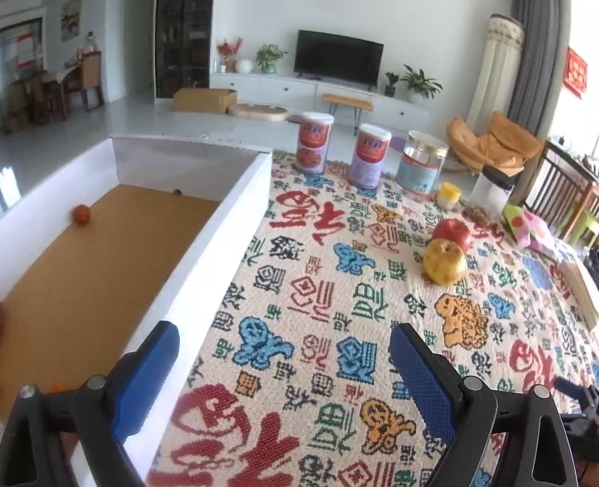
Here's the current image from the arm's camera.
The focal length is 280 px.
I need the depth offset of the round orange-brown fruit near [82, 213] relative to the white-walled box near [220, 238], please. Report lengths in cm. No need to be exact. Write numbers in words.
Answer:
Nine centimetres.
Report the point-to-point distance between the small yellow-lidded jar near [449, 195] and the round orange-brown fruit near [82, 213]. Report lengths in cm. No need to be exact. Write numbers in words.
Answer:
Sixty-eight centimetres.
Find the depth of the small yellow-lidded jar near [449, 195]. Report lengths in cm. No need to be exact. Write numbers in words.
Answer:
Fifty-one centimetres.
